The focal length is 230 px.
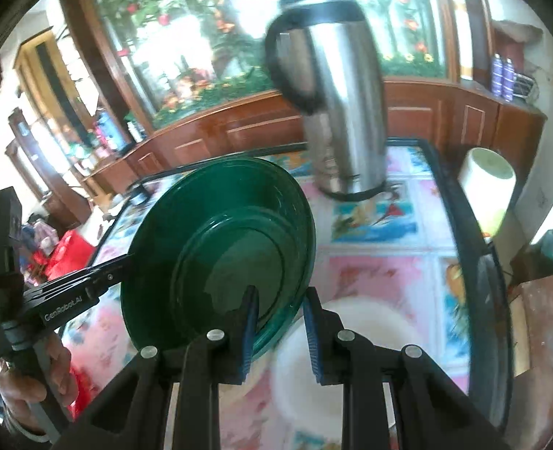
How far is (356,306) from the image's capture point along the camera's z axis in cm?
19.7

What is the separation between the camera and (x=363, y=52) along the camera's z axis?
183 millimetres

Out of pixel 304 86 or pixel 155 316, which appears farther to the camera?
pixel 304 86

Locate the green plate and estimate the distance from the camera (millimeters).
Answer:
[217, 261], 207 millimeters

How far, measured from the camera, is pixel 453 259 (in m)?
0.22

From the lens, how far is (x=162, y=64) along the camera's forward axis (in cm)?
94.8

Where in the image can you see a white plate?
(304, 383)

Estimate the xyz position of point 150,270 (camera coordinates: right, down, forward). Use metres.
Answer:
(-0.123, 0.043, 0.192)

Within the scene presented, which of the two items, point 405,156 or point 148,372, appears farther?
point 405,156

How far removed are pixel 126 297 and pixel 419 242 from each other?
1.111 feet

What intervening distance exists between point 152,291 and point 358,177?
0.981ft

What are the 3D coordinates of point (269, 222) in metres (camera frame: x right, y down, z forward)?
(-0.006, -0.002, 0.195)

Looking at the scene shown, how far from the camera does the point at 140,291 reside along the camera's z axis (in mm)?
174

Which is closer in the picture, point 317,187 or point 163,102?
point 317,187

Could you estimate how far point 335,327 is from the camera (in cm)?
8.2

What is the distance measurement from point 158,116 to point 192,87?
1.175ft

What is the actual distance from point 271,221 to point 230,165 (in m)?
0.06

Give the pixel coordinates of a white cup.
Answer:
(487,184)

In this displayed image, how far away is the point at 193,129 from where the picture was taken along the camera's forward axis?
1.20 meters

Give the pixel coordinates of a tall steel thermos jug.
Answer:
[341, 114]

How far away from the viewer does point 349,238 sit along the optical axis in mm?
297
